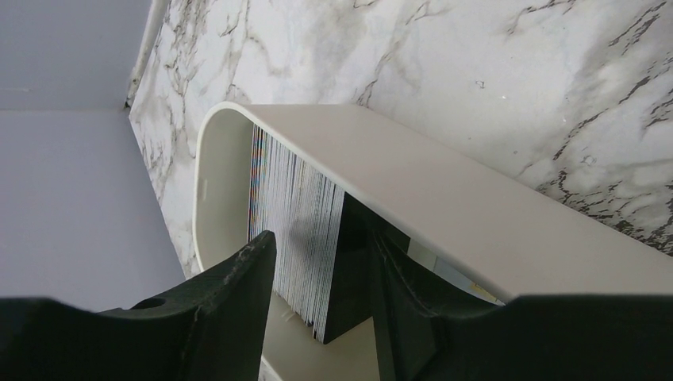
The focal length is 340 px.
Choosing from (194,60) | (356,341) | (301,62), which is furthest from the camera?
(194,60)

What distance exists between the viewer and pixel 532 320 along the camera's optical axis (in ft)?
0.117

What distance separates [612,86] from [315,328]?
0.147m

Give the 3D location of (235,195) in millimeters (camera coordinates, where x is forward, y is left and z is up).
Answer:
(170, 52, -1)

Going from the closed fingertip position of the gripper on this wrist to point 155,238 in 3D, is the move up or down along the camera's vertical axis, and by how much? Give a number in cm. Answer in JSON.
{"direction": "down", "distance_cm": 4.1}

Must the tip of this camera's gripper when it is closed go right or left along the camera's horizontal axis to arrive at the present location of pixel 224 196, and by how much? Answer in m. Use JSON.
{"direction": "left", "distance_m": 0.049}

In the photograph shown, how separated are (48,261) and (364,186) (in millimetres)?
450

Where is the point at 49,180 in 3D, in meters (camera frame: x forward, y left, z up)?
(0.413, 0.353, 0.017)

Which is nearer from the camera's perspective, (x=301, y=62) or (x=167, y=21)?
(x=301, y=62)

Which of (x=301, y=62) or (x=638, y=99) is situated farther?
(x=301, y=62)

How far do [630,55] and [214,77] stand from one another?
27.0cm

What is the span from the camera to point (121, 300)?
0.413m

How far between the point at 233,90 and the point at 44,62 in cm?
26.5

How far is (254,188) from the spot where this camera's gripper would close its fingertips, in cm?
4.4

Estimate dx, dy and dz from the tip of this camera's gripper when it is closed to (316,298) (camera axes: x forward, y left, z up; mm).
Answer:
(2, 3, -27)

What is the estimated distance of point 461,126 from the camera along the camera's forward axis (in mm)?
152

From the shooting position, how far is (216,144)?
0.152 meters

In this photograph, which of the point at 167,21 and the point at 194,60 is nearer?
the point at 194,60

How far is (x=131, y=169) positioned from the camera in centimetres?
47.6

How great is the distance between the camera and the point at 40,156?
1.366ft

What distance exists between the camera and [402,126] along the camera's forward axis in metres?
0.168

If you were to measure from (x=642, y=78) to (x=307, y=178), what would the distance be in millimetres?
117

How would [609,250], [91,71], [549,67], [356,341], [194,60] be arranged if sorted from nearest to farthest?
1. [609,250]
2. [549,67]
3. [356,341]
4. [194,60]
5. [91,71]

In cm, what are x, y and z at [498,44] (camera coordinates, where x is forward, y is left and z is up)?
(13.5, -6.3, 6.0)

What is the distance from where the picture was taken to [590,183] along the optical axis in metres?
0.123

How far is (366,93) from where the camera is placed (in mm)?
183

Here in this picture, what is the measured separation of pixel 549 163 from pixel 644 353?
0.116 meters
